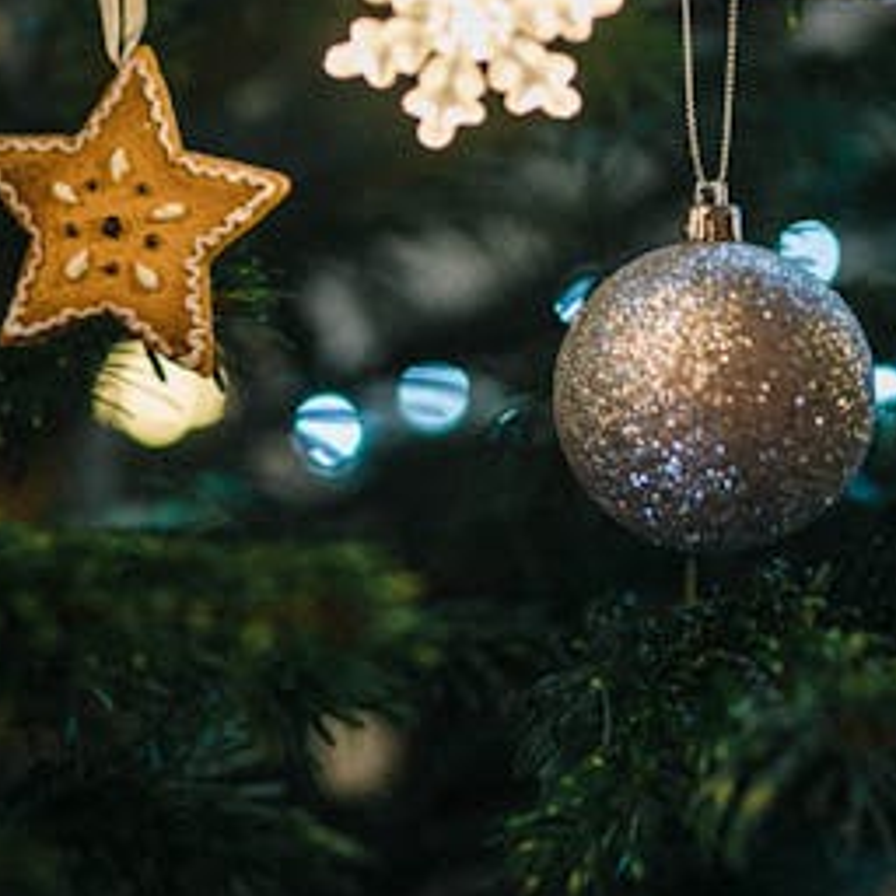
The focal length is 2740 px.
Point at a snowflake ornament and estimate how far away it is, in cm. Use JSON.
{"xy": [470, 22], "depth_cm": 51.0}
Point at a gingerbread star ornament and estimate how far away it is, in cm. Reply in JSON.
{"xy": [124, 218], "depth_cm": 51.9}
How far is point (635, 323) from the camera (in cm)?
51.5
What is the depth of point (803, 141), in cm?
64.7
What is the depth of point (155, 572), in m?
0.405
